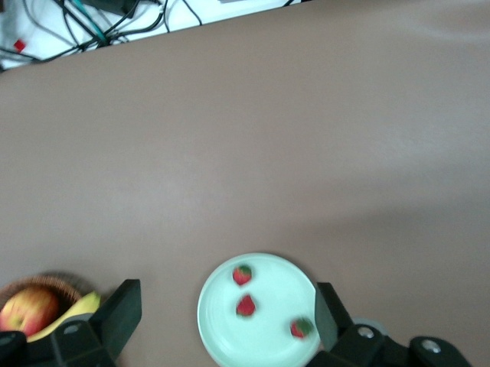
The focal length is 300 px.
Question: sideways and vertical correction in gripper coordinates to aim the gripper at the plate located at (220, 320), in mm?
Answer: You'd move 34 millimeters to the left and 189 millimeters down.

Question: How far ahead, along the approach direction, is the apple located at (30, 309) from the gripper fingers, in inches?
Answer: Approx. 10.8 inches.

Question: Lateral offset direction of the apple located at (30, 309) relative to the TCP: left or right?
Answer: The apple located at (30, 309)? left.

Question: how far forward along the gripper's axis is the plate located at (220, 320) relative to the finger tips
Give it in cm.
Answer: Something like 31.2 centimeters.

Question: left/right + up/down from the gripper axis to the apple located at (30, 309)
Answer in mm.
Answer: The alignment correction needed for the apple located at (30, 309) in the gripper frame is 323 millimeters to the left and 151 millimeters down.

